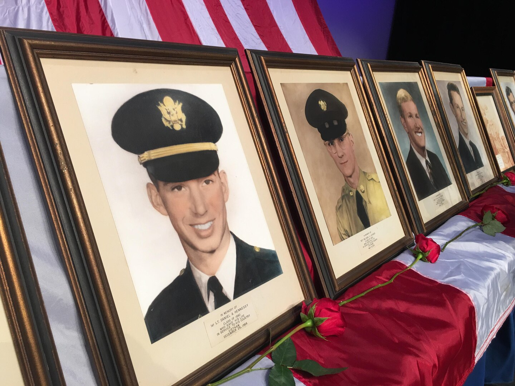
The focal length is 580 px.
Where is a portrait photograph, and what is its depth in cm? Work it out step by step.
Position in the image: (177, 197)
Edges: (136, 86), (216, 306)
Apparent size = sqrt((216 - 136)^2 + (306 - 86)^2) = 234 px
Actual size: about 35.5 cm
Distance from the camera = focal length * actual size / apparent size = 580 * 35.5 / 234 = 88.0 cm
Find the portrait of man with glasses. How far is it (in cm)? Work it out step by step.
Position in the image: (341, 151)
Edges: (319, 88), (367, 227)
Apparent size = sqrt((367 - 319)^2 + (227 - 88)^2) = 147 px
Actual size: about 30.6 cm
Distance from the camera = focal length * actual size / apparent size = 580 * 30.6 / 147 = 120.7 cm
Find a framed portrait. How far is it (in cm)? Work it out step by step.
Position in the image: (333, 163)
Edges: (294, 54), (370, 268)
Apparent size = sqrt((370 - 294)^2 + (268 - 54)^2) = 227 px
Actual size: about 45.7 cm
Distance from the camera = focal length * actual size / apparent size = 580 * 45.7 / 227 = 116.8 cm
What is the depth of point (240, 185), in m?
0.978
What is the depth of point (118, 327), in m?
0.768
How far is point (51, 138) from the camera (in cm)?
78.0
